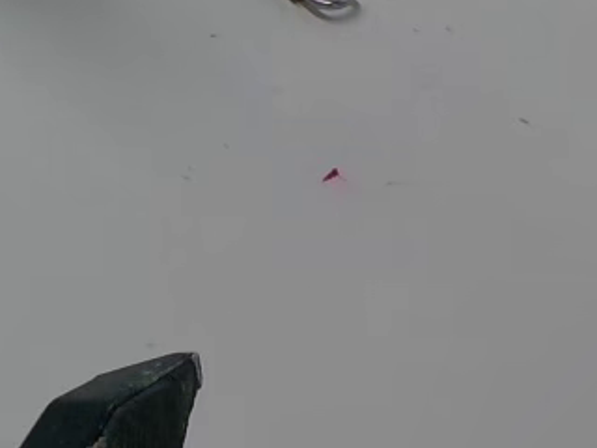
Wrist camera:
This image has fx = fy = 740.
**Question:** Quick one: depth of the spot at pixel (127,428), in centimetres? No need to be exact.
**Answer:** 8 cm.

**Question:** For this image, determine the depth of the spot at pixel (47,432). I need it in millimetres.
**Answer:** 72 mm.

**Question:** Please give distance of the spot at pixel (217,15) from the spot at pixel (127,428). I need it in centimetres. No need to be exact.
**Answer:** 24 cm.

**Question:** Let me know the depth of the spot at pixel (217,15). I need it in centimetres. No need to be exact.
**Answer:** 30 cm.

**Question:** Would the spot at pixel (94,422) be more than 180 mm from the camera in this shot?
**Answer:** No.

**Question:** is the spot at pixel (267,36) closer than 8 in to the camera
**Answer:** No.

